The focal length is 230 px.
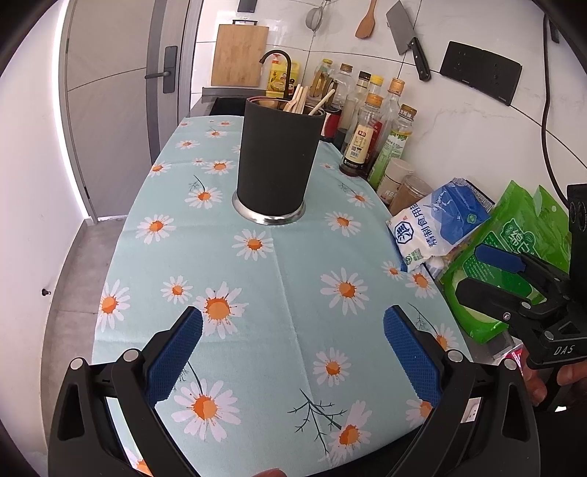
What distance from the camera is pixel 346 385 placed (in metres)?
0.193

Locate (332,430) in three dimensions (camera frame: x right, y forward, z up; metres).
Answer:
(0.035, 0.157, -0.173)

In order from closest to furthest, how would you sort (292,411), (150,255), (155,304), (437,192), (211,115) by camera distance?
(292,411), (155,304), (150,255), (437,192), (211,115)

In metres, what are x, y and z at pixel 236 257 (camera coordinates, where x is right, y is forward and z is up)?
(-0.073, 0.279, -0.015)

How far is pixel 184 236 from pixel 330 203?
254 millimetres

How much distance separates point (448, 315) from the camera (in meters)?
0.274

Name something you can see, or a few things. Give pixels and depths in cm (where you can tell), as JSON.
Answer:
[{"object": "black utensil holder", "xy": [275, 161], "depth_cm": 26.8}, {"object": "blue-white salt bag", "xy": [436, 224], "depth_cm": 31.6}, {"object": "knife", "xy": [407, 33]}, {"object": "daisy cloth", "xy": [286, 293], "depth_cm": 25.7}, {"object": "green sugar bag", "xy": [514, 250]}]

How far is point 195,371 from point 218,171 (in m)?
0.356

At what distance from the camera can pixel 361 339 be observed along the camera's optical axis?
0.764ft

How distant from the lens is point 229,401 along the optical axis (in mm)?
163

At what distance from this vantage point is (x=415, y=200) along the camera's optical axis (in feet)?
1.168

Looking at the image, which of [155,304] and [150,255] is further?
[150,255]

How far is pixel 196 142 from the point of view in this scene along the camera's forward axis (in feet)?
1.617

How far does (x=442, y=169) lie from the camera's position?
351 mm

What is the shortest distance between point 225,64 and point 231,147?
0.784 meters

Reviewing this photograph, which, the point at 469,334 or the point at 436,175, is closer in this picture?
the point at 469,334

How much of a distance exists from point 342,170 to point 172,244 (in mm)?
402

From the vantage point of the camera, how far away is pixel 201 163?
42.2cm
